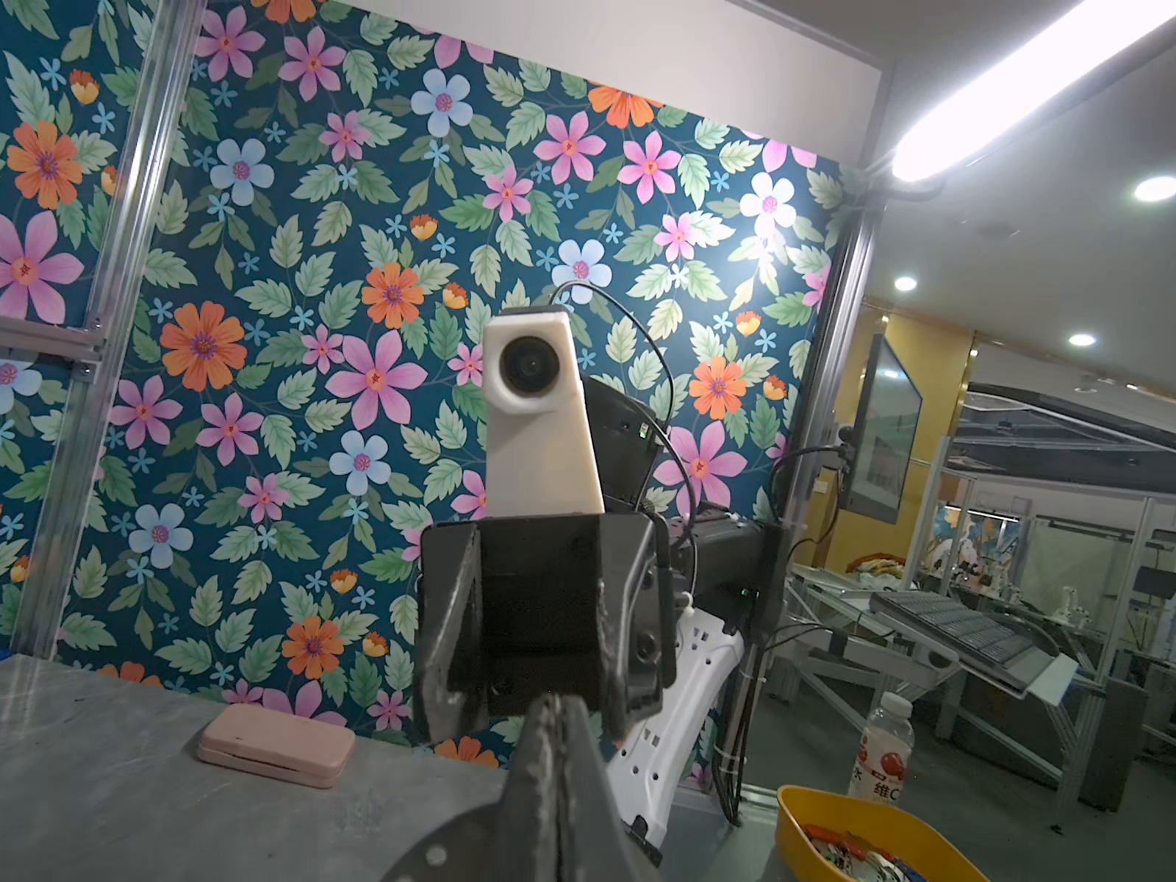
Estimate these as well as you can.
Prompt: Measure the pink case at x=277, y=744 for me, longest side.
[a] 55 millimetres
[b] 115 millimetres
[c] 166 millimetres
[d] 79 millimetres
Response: c

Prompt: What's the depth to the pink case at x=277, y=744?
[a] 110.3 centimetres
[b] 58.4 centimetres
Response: b

